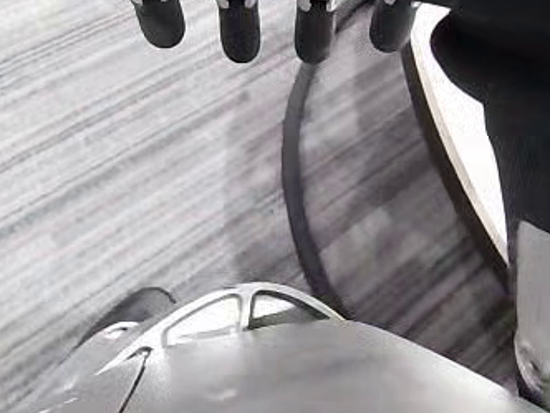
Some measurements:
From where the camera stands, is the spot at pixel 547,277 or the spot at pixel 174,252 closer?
The spot at pixel 547,277, I think.
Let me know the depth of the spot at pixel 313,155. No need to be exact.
Approximately 586 millimeters.
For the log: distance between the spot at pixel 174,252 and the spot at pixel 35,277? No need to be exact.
roughly 160 millimeters
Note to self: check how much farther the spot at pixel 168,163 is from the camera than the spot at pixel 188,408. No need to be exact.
Something like 509 millimeters.
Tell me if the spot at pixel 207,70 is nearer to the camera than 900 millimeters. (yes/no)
Yes.
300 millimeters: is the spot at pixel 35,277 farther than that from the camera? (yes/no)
Yes.
